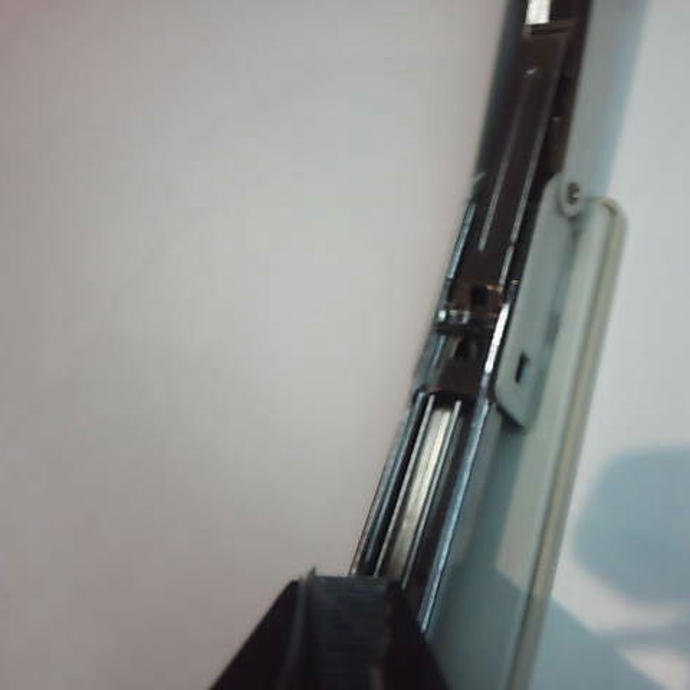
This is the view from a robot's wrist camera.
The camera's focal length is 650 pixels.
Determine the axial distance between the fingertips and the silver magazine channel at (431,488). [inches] around 1.0 in
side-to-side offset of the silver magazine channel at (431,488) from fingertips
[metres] right 0.014 m
